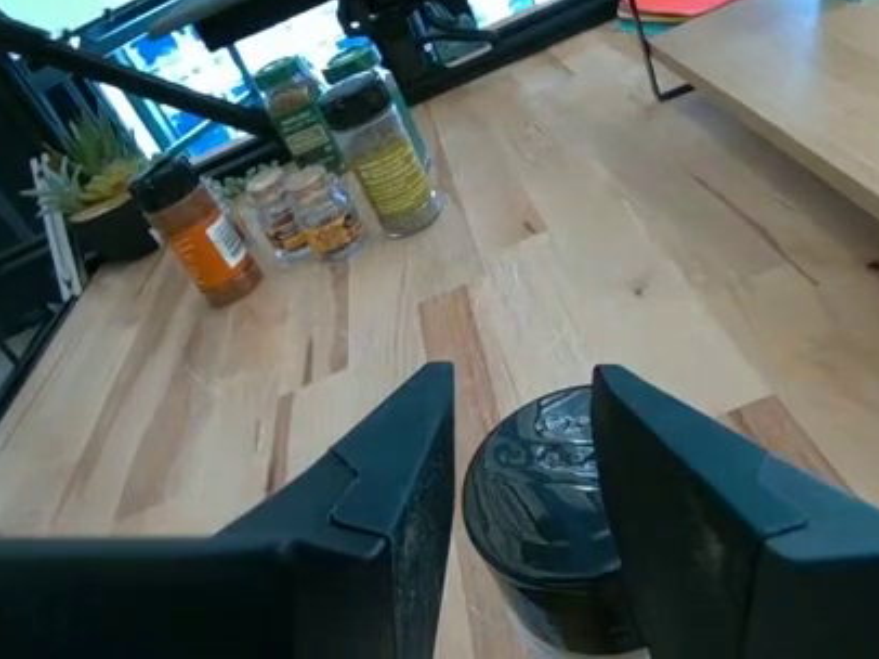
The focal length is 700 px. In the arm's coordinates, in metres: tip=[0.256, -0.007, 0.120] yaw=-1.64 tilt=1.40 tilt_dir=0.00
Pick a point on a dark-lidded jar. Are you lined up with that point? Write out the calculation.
Dark-lidded jar: pixel (546, 508)
Spot straight below the gripper: (572, 494)
Error right in the picture ~ -0.005 m
Error up in the picture ~ -0.001 m
Picture right, in the arm's axes = (cos(yaw), sin(yaw)) = (cos(-1.64), sin(-1.64)) = (-0.069, -0.998)
Picture up, in the arm's axes = (-sin(yaw), cos(yaw)) = (0.998, -0.069)
Move = error right * picture right + error up * picture up = -0.005 * (-0.069, -0.998) + (-0.001) * (0.998, -0.069) = (-0.001, 0.005) m
Target = tip + move = (0.256, -0.007) + (-0.001, 0.005) = (0.255, -0.002) m
Distance to move = sqrt((-0.001)**2 + 0.005**2) = 0.005 m
Lined up (within 0.02 m)? 0.005 < 0.02, so yes
